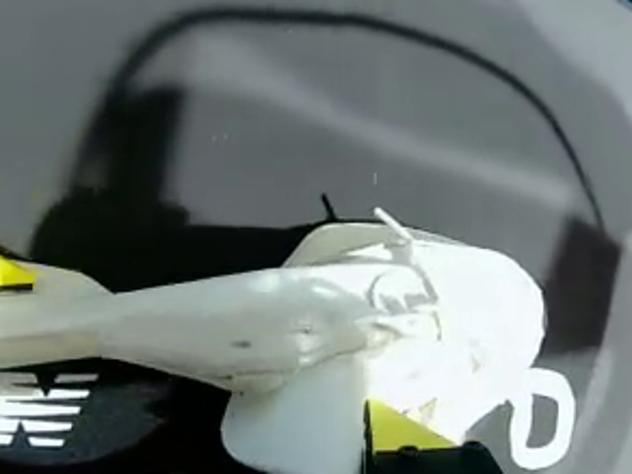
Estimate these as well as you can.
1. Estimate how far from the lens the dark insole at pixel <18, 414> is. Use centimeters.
roughly 12.2 cm
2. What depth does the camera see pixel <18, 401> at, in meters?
roughly 0.121 m
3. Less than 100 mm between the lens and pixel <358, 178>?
no
